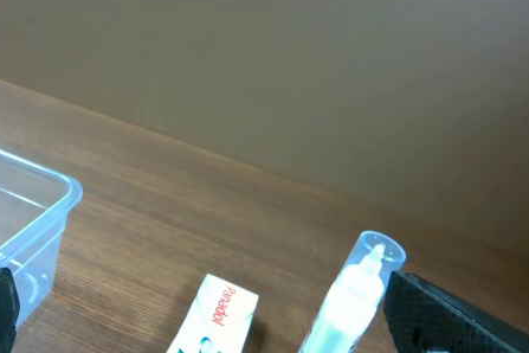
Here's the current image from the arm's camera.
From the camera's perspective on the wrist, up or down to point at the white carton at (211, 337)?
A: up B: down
B
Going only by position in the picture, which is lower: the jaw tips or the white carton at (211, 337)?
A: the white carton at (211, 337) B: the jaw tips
A
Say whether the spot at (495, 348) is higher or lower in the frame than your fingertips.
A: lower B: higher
A
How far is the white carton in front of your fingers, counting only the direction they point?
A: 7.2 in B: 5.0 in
B
